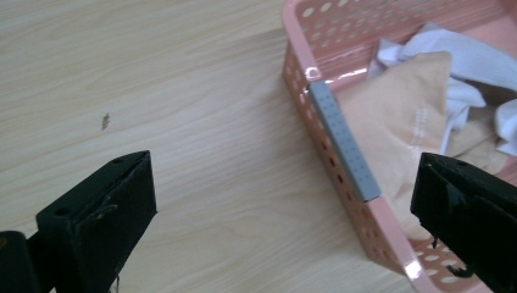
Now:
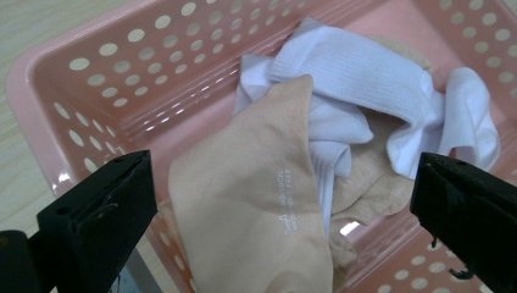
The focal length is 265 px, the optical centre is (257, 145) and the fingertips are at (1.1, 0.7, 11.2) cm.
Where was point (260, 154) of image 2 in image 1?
[406, 96]
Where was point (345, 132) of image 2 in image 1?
[466, 95]
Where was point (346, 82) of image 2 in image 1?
[466, 65]
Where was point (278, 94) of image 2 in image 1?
[424, 58]
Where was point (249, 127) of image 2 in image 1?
[401, 76]
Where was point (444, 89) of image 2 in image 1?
out of view
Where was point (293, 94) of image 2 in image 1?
[437, 58]
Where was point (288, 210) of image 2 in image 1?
[417, 141]
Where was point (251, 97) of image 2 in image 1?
[388, 66]
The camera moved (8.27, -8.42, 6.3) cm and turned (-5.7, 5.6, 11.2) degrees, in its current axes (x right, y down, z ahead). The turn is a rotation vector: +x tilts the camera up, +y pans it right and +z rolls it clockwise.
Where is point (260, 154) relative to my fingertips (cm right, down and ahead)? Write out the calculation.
Match in image 1: (406, 96)
Lens distortion: small
Corrected for the turn = (406, 96) rotated by (5.7, -5.6, -11.2) degrees = (363, 46)
Shift in y = 46 - 154 = -108 px
Pixels from centre = 46 - 145 = -99 px
Depth = (focal length × move down - pixels from centre × move ahead) / shift = (265 × (-8.42) - (-99) × 6.3) / (-108) = (-2231.3 - (-623.7)) / (-108) = -1607.6 / (-108) = 14.9 cm
Right of the camera = (x - centre x) × depth / focal length = (260 - 257) × 14.9 / 265 = 0.2 cm
Down from the camera = (y - centre y) × depth / focal length = (154 - 145) × 14.9 / 265 = 0.5 cm
Offset = (right, down, depth) - fingertips = (0.2, 0.5, 14.9) - (1.1, 0.7, 11.2) = (-0.9, -0.2, 3.7) cm
Between the fingers? no
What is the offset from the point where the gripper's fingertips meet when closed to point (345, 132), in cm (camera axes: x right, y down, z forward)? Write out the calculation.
Match in image 1: (466, 95)
Lens distortion: small
Corrected for the turn = (466, 95) rotated by (5.7, -5.6, -11.2) degrees = (417, 35)
Shift in y = 35 - 132 = -97 px
Pixels from centre = 35 - 145 = -110 px
Depth = (focal length × move down - pixels from centre × move ahead) / shift = (265 × (-8.42) - (-110) × 6.3) / (-97) = (-2231.3 - (-693)) / (-97) = -1538.3 / (-97) = 15.9 cm
Right of the camera = (x - centre x) × depth / focal length = (345 - 257) × 15.9 / 265 = 5.3 cm
Down from the camera = (y - centre y) × depth / focal length = (132 - 145) × 15.9 / 265 = -0.8 cm
Offset = (right, down, depth) - fingertips = (5.3, -0.8, 15.9) - (1.1, 0.7, 11.2) = (4.2, -1.5, 4.7) cm
Between the fingers? no
